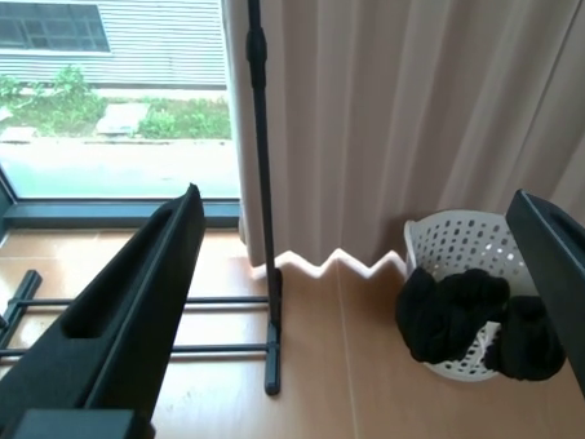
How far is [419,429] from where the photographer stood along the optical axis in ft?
3.248

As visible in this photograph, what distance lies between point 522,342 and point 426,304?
0.738 feet

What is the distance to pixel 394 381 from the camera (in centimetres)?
107.3

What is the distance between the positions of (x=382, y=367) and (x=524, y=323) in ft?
1.271

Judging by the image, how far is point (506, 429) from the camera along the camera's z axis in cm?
98.6

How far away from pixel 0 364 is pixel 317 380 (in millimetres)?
838

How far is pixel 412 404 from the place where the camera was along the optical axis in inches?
40.56

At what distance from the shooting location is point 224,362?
1.132m

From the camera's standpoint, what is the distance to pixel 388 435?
3.235 feet

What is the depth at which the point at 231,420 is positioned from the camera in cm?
101.9

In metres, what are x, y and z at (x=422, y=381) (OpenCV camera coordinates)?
(0.347, 0.430, 1.071)

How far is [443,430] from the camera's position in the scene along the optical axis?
0.988 metres

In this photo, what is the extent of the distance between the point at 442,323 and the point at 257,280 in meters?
0.613

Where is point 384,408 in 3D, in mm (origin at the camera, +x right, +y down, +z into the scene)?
(233, 478, 1027)

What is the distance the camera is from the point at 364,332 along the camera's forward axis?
1172 mm

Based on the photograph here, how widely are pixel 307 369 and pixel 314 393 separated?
0.065 metres

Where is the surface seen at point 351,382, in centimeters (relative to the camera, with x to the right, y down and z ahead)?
(15.7, 42.7, 107.4)
